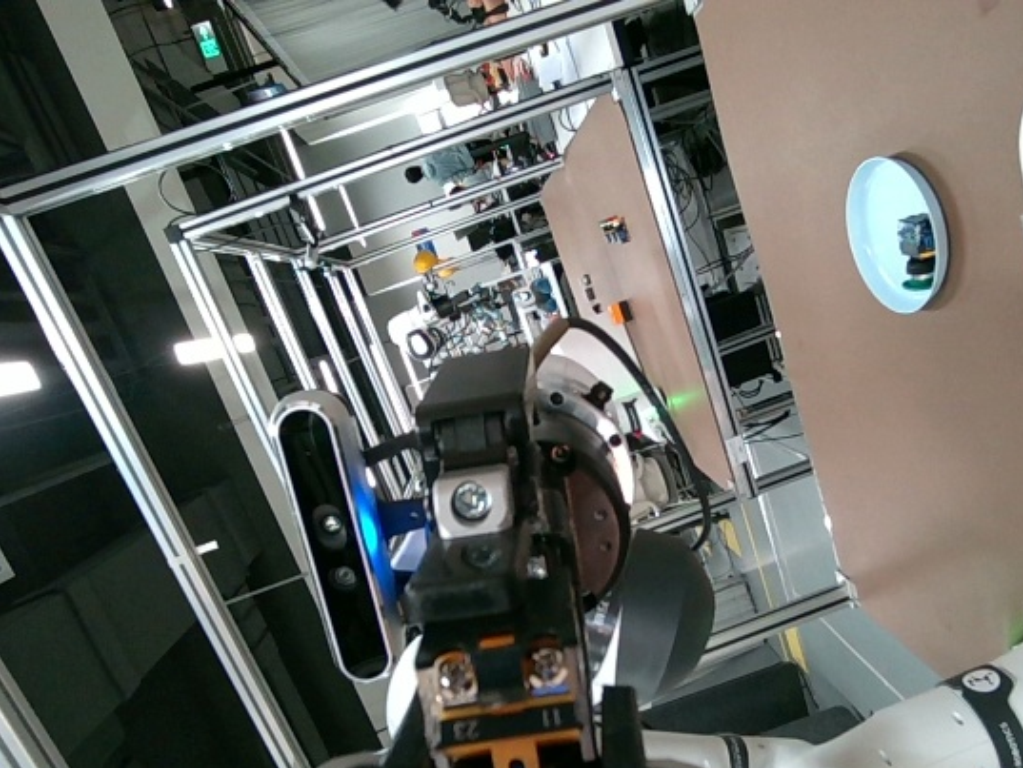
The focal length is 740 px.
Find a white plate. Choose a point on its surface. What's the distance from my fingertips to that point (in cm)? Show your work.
Where the fingertips would meet: pixel (531, 729), depth ≈ 16.4 cm
White plate: pixel (890, 191), depth ≈ 83.4 cm
Ahead = object depth - fingertip depth = 83.4 - 16.4 = 67.0 cm
Right of the fingertips ≈ 36.4 cm
Down from the fingertips ≈ -36.6 cm
Straight-line distance = √(ahead² + right² + down²) = √(67.0² + 36.4² + (-36.6)²) = 84.6 cm
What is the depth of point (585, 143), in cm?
250.0
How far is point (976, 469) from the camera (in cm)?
89.1
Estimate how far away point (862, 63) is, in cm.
82.8
